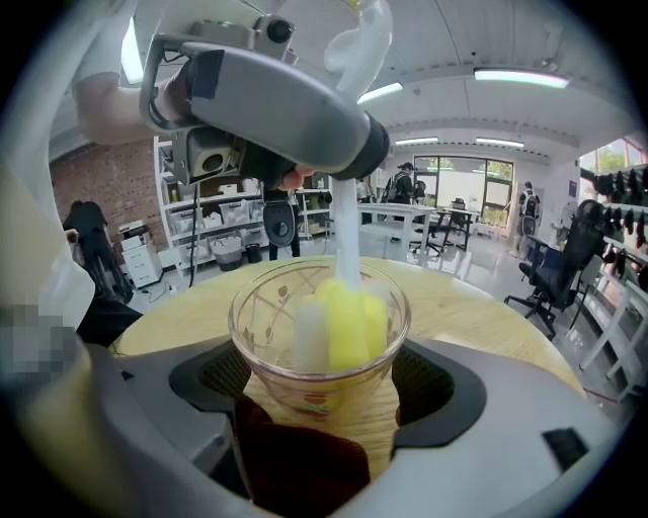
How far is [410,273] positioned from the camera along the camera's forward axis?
0.26 m

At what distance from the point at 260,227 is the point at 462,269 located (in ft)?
10.21

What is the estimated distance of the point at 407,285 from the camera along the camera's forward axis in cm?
22.5

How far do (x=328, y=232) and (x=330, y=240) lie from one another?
1.283 ft

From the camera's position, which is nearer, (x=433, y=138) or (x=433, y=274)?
(x=433, y=274)

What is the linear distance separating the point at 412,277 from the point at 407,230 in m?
1.08

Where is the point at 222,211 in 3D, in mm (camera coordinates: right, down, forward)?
(-1405, -673, 1888)

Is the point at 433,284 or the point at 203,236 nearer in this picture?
the point at 433,284

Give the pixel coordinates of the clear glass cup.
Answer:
(319,349)

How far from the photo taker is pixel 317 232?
3214 mm

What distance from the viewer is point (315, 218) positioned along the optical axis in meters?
3.15

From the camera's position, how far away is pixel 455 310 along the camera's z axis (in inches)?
6.23

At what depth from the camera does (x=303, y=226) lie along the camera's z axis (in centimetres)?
289.1

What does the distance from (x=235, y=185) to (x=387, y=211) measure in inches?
83.18

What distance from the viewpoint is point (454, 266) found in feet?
5.95

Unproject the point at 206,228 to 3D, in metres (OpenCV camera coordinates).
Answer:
(-1.637, -0.446, 1.842)

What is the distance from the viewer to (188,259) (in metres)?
1.78
